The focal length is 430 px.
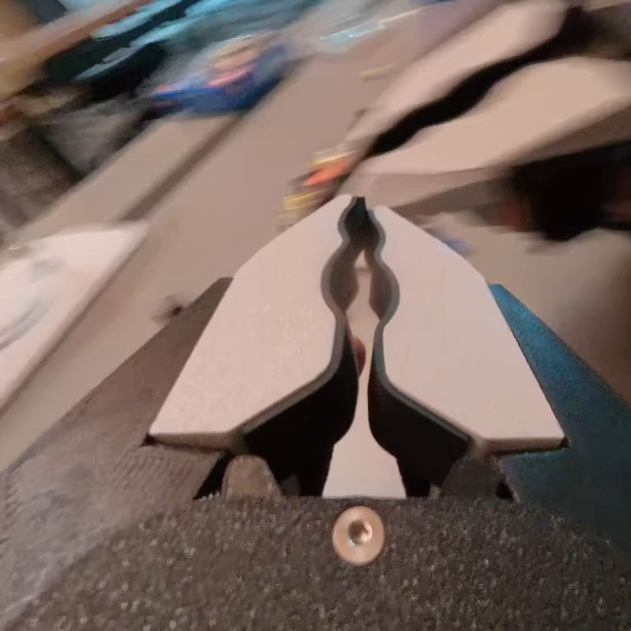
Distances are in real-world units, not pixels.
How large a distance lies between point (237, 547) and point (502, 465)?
0.04 m

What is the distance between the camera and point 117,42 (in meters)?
1.65

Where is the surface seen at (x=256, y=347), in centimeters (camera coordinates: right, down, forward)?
(-1.0, 0.5, 8.2)

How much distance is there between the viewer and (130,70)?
2.09 m

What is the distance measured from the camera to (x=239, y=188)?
16.81 inches

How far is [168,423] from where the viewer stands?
0.07 m

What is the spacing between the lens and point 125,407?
2.93 inches

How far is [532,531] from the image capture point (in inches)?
2.06

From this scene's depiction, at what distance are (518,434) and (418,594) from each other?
0.03m

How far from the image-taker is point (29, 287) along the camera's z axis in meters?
0.44

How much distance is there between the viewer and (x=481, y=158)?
4.52 inches

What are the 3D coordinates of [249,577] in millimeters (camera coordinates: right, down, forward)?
(-6, 27, 53)

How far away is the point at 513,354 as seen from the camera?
0.249 ft

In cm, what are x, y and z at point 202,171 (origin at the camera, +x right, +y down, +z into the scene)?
(-12.5, -16.8, 48.1)

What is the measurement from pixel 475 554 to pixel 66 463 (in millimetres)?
55
